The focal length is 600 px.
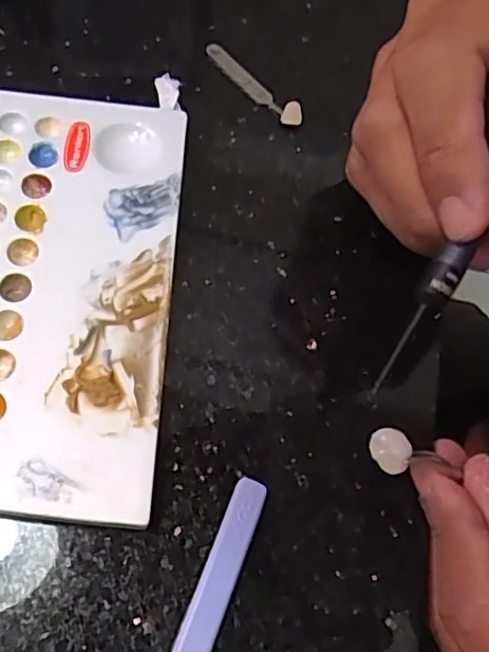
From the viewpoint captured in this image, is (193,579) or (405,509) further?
(405,509)

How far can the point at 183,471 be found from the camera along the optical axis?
0.595 ft

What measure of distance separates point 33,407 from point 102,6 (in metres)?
0.189

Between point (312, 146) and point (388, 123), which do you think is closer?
point (388, 123)

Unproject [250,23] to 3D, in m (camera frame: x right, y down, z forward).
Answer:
(0.001, -0.135, 0.276)

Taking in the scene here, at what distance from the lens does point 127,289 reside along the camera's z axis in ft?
0.632

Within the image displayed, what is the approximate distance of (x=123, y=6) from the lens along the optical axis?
0.877 ft

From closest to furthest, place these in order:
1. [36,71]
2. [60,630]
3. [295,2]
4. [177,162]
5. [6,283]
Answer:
[60,630] → [6,283] → [177,162] → [36,71] → [295,2]

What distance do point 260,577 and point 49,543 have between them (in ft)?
0.204

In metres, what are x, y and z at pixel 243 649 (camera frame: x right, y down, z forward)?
(-0.001, 0.090, 0.163)

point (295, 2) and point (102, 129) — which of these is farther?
point (295, 2)

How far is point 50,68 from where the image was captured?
243 mm

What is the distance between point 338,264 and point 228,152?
63 millimetres

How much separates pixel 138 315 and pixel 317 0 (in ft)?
0.613

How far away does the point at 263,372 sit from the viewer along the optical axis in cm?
20.1

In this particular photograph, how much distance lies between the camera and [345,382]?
0.206 meters

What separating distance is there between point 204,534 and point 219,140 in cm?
15.2

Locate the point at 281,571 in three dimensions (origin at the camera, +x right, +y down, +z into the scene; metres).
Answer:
(0.010, 0.072, 0.174)

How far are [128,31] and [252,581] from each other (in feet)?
0.748

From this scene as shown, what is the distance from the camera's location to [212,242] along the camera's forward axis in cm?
22.0

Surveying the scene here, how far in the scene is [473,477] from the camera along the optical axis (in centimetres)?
18.6

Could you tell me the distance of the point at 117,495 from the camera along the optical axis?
0.535ft

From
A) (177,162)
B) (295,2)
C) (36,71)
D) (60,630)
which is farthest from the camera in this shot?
(295,2)
